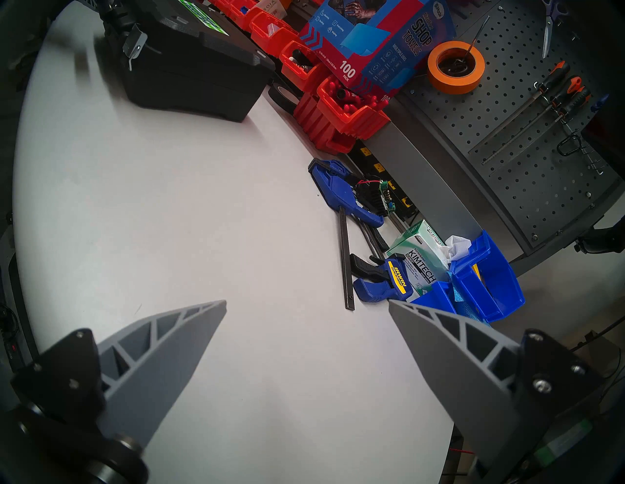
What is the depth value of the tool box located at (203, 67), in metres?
Looks like 0.278 metres.

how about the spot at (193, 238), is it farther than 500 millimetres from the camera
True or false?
False.

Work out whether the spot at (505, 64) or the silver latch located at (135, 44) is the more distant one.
The spot at (505, 64), it's more distant.

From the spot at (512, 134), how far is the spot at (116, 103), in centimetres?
67.7 centimetres or so.

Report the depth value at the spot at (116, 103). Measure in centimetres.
I'd say 23.6 centimetres.

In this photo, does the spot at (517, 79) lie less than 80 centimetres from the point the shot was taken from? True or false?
True.

